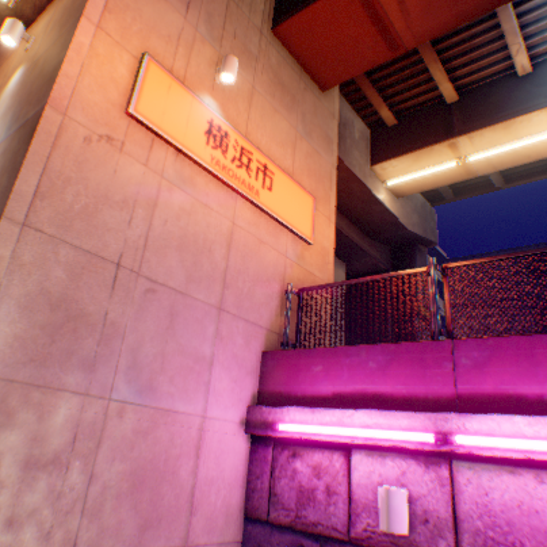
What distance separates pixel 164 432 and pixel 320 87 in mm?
8617

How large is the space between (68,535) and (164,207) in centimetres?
389

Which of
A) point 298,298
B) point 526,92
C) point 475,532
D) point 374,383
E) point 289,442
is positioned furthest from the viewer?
point 526,92

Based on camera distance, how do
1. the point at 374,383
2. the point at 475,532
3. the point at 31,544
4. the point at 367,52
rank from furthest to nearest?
the point at 367,52, the point at 374,383, the point at 475,532, the point at 31,544

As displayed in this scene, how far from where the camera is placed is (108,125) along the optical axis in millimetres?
5393

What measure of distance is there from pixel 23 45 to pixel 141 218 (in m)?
4.85

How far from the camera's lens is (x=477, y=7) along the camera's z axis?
8.33 meters

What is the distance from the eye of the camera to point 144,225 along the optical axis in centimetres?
561

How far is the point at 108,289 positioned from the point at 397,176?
10798 mm

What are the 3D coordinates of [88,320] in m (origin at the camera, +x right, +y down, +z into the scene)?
(-2.09, 0.51, 4.80)

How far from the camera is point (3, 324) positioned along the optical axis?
13.4ft

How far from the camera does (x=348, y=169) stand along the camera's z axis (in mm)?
12092

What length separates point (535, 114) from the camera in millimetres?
10803

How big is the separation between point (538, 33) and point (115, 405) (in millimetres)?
12249

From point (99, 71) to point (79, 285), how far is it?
9.33 feet

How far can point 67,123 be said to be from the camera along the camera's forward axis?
4.92 meters

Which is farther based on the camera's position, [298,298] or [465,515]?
[298,298]

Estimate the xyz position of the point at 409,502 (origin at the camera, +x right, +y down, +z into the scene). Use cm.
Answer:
(149, 252, 505)

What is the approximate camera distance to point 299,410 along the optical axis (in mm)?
6087

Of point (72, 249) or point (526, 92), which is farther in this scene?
point (526, 92)

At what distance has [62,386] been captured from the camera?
447 cm

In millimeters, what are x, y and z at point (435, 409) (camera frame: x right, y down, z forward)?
(1864, 1565, 5265)

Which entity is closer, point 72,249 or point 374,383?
point 72,249
